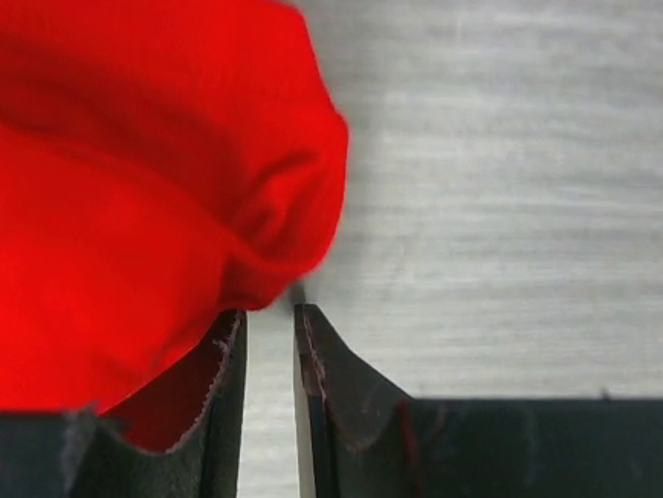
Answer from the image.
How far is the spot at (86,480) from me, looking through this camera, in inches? 1.3 inches
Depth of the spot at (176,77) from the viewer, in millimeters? 109 millimeters
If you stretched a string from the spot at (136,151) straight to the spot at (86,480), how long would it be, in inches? 3.6 inches
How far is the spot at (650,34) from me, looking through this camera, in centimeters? 12.9 centimeters
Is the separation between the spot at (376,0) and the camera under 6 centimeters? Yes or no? no
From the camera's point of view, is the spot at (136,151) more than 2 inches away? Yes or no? yes
